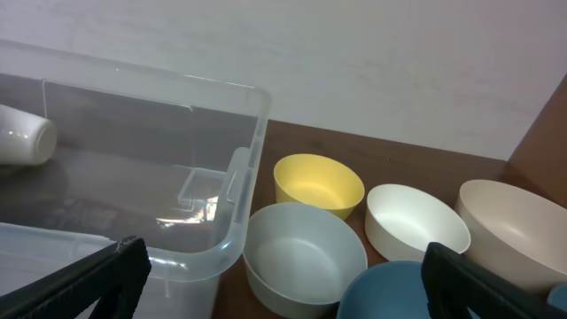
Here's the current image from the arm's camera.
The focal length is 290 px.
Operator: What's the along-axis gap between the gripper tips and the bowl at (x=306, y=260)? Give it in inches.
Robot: 6.3
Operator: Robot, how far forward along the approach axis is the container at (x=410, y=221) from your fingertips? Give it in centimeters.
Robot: 24.5
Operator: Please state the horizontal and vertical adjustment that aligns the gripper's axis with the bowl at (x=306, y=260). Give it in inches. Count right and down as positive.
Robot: (1.0, 6.0)
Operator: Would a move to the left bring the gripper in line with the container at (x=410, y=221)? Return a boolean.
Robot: False
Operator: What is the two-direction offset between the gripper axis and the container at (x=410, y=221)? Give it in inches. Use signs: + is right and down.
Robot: (6.8, 6.5)
